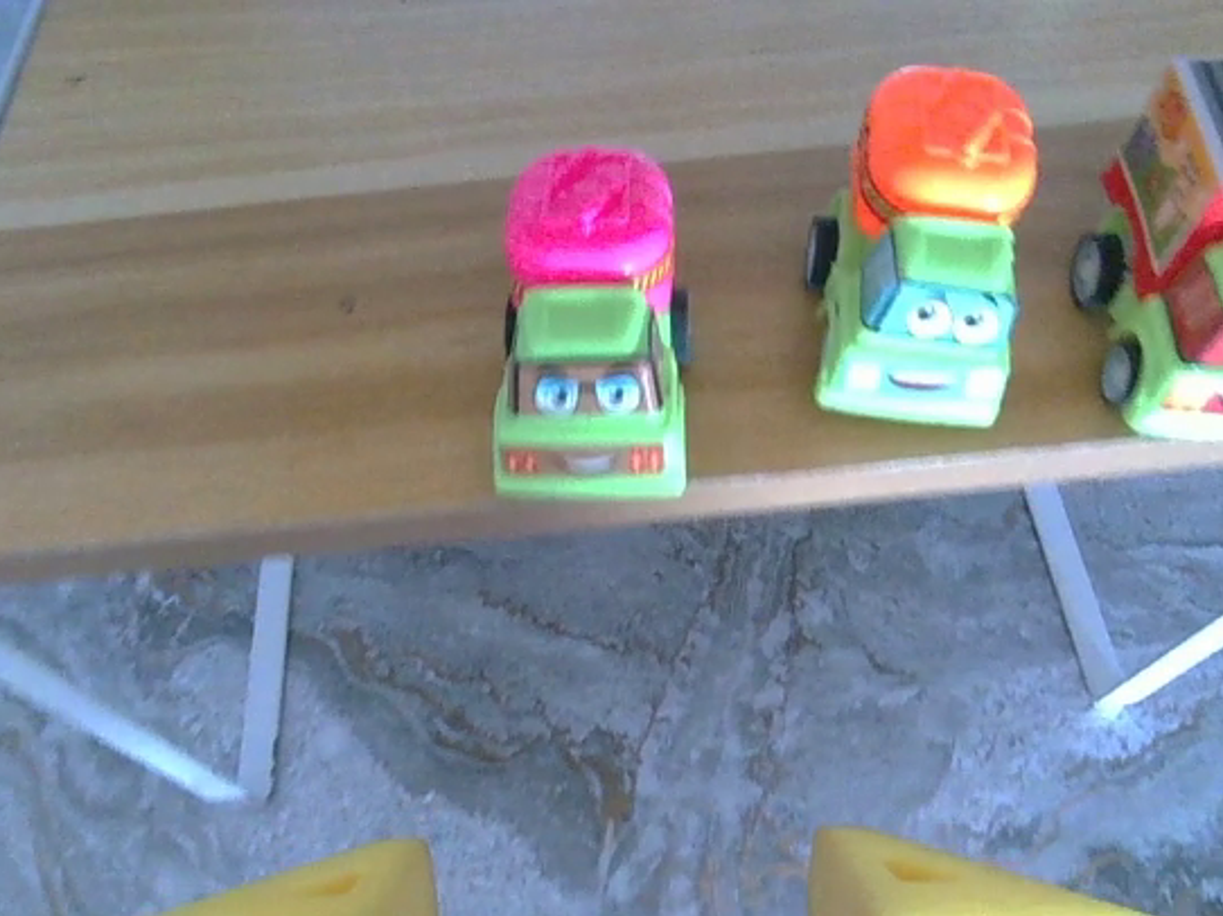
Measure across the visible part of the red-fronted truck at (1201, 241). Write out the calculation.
Actual span: about 5.8 cm
Edge pixels: (1201, 62), (1201, 438)
Span in the image = 438 - 62 = 376 px
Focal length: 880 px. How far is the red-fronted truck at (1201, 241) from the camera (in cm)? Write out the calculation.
Distance from the camera = focal length * actual span / span in the image = 880 * 5.8 / 376 = 13.6 cm
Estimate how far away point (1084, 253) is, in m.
0.155
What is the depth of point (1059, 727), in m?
0.284
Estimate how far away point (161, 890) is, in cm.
27.5
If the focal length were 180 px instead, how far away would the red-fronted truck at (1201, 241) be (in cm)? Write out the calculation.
Distance from the camera = focal length * actual span / span in the image = 180 * 5.8 / 376 = 2.8 cm
